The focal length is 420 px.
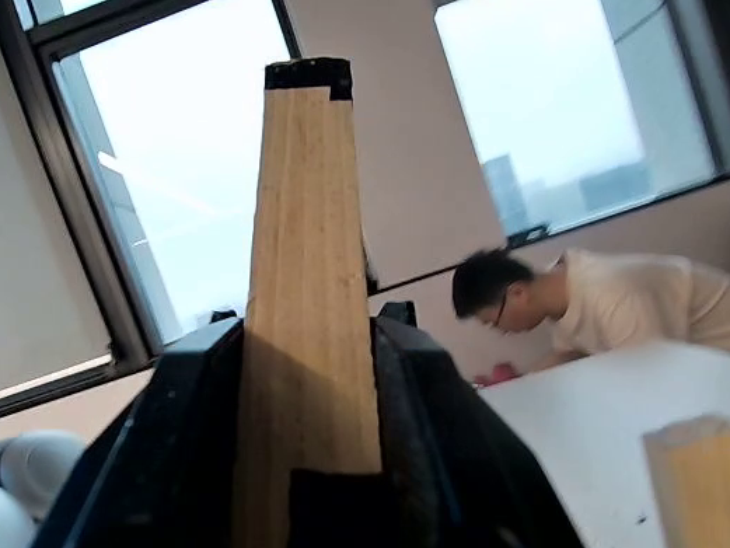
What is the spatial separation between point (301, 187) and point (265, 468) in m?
0.066

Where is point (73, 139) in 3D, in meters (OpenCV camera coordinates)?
(-0.972, -0.450, 1.374)

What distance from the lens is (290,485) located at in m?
0.072

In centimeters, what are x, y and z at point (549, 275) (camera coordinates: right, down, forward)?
(44.2, 0.6, 107.5)

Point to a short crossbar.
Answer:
[304,293]

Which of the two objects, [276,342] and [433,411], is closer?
[433,411]

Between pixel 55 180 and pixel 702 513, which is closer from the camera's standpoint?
pixel 702 513

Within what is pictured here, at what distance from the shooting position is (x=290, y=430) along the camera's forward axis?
76mm

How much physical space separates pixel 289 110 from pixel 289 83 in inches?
0.42

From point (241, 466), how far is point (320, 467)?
14 mm

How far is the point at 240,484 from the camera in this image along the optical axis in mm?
72

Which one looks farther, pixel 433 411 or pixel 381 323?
pixel 381 323

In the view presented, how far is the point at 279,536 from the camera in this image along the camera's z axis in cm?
6.8

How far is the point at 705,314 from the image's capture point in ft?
3.227

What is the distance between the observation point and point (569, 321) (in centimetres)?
105.1

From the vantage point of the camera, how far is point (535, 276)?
1073mm

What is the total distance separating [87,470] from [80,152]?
5.461ft

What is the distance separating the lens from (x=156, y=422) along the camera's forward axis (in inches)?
2.23
